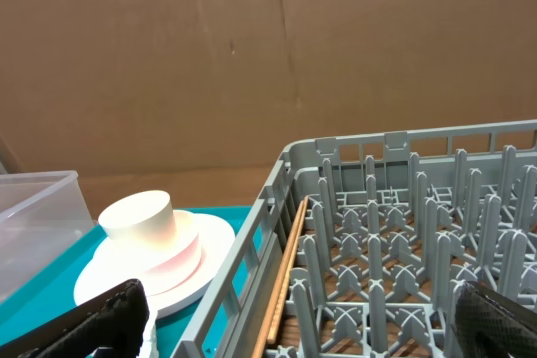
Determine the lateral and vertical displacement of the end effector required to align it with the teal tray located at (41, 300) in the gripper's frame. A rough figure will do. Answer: Move 31 cm to the left and 22 cm down.
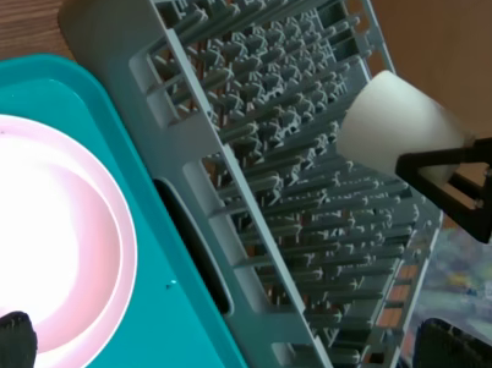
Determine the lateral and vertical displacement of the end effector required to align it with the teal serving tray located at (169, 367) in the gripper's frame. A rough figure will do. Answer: Move 5 cm to the left and 22 cm down.
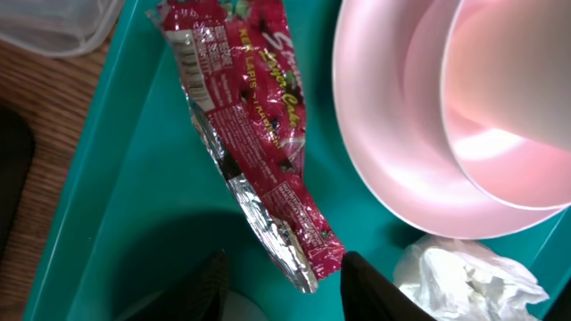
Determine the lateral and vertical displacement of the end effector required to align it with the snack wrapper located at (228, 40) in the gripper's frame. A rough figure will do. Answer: Move 2 cm to the left and 6 cm up.
